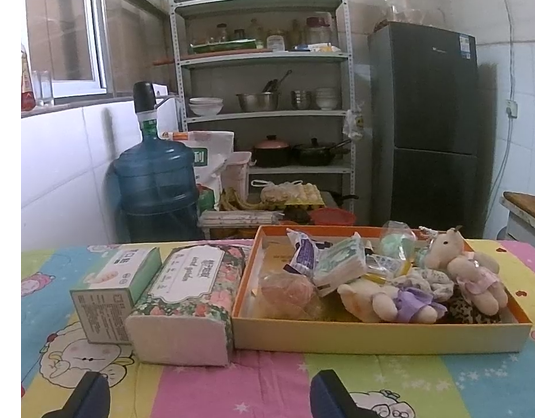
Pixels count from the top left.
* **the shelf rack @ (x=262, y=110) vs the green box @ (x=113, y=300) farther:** the shelf rack
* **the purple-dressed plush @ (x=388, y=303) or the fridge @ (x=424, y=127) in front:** the purple-dressed plush
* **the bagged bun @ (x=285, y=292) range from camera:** 12.6 in
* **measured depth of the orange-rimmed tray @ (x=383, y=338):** 11.0 in
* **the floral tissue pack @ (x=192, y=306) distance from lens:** 10.4 in
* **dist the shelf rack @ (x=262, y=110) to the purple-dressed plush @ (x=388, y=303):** 75.6 in
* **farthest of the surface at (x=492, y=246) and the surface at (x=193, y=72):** the surface at (x=193, y=72)
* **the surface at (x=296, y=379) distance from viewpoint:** 10.2 in
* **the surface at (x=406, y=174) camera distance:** 75.1 in
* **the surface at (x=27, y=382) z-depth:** 9.3 in
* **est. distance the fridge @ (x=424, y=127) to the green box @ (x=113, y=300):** 75.3 in
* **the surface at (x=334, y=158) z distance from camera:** 85.3 in
